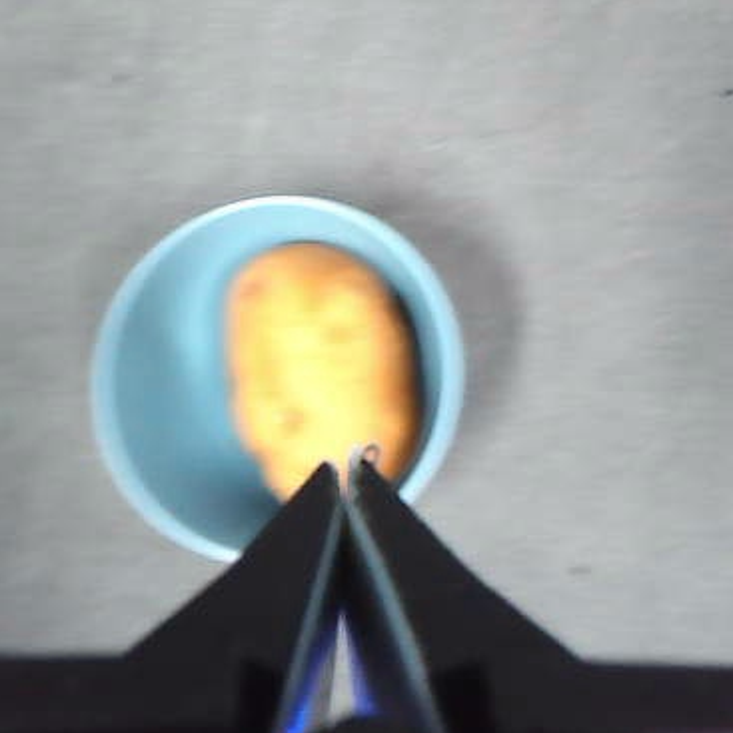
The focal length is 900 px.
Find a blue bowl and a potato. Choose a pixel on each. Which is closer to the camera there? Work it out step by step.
Blue bowl: at (152, 382), depth: about 32.3 cm
Potato: at (320, 360), depth: about 28.7 cm
Comparison: 28.7 < 32.3
Answer: potato
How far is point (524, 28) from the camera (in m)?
0.36
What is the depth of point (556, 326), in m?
0.34
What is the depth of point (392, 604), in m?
0.09
